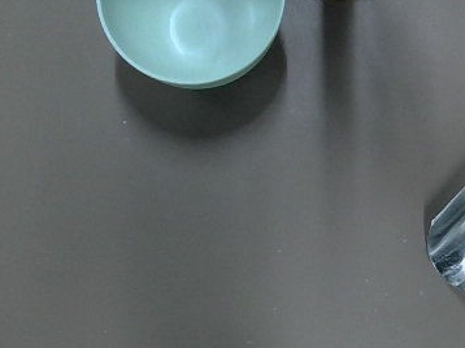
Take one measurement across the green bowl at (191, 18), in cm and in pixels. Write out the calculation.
Physical span ≈ 12.7 cm
Edge pixels: (100, 20), (279, 20)
Apparent span = 279 − 100 = 179 px
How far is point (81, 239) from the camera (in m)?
0.472
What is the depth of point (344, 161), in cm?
47.5
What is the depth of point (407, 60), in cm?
48.0
